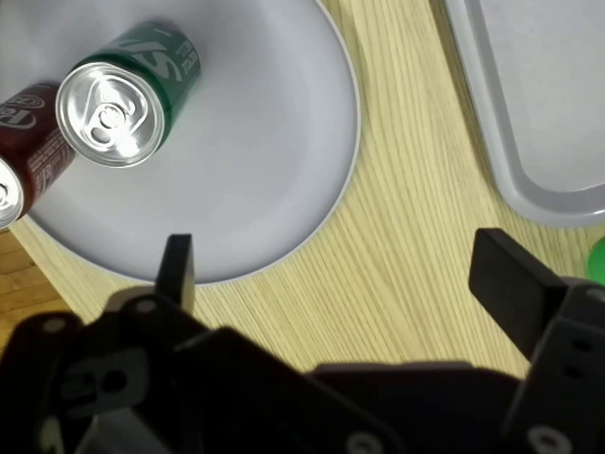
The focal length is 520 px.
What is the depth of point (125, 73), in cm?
24.1
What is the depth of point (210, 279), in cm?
41.4
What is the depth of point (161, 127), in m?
0.252
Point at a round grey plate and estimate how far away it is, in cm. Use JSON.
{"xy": [241, 182], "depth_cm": 38.0}
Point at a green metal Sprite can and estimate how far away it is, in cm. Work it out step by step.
Position in the image: (125, 88)
Endpoints: (89, 56), (170, 129)
Size in pixels = √((170 − 89)² + (129 − 56)²) = 109 px
Real size ≈ 5.0 cm
Depth = focal length × real size ÷ size in pixels = 520 × 5.0 ÷ 109 = 23.9 cm
